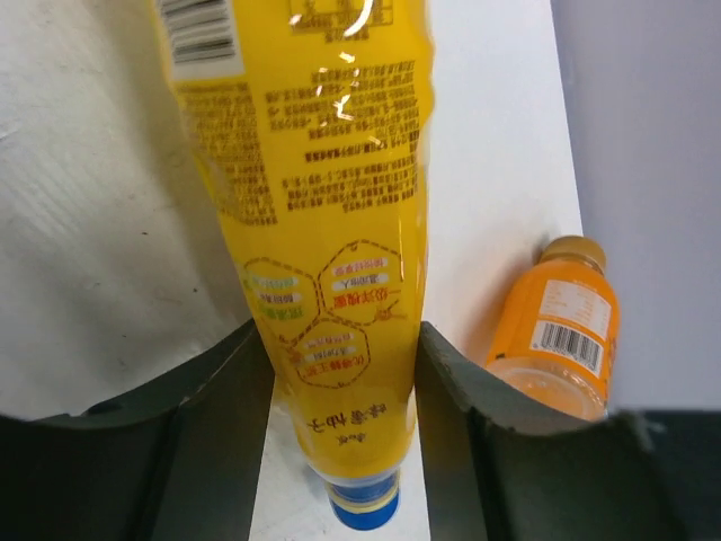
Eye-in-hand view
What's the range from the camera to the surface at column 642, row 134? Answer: I'd estimate 0.279 meters.
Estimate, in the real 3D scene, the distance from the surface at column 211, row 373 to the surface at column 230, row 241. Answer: I'd say 0.029 meters.
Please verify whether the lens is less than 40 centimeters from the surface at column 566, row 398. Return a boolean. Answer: true
